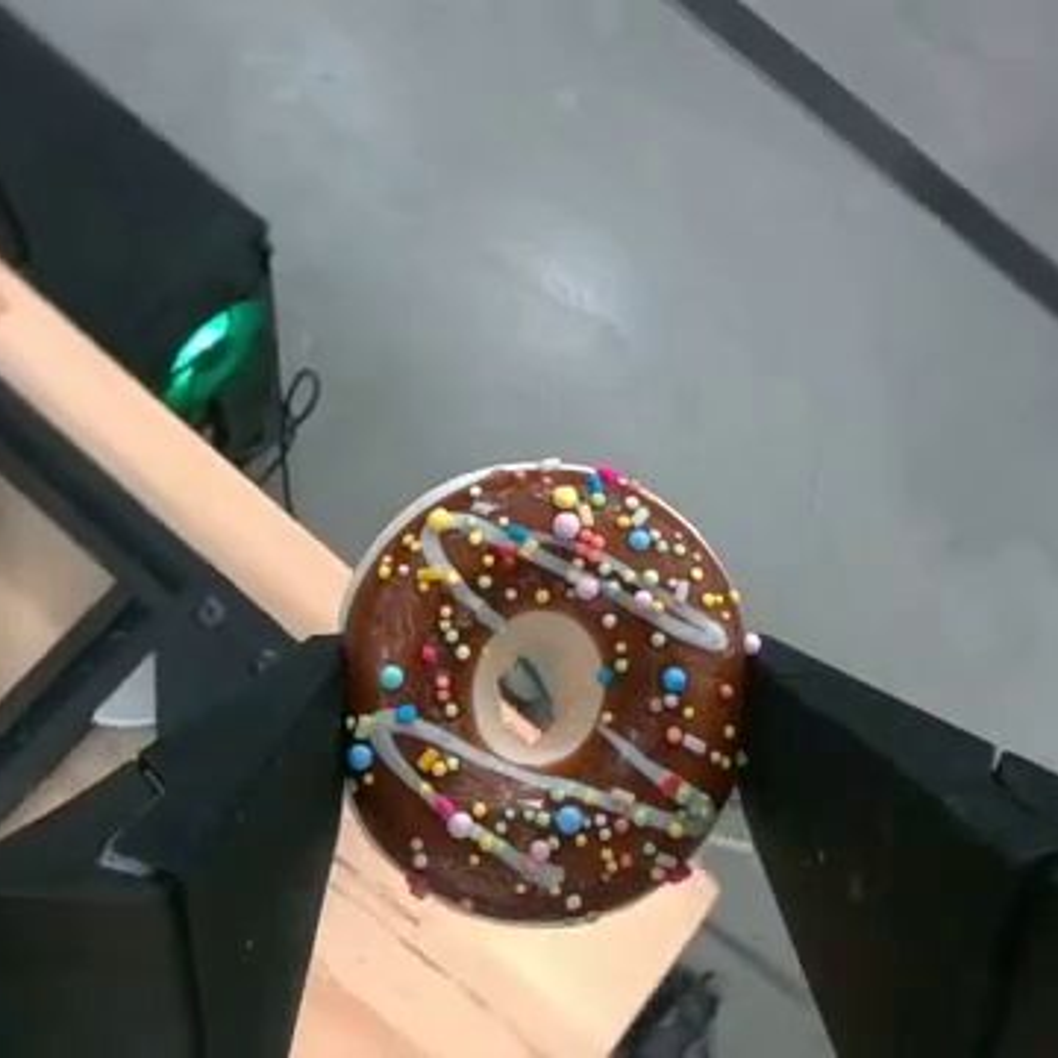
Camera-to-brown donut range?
98 millimeters

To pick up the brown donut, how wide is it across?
40 millimeters

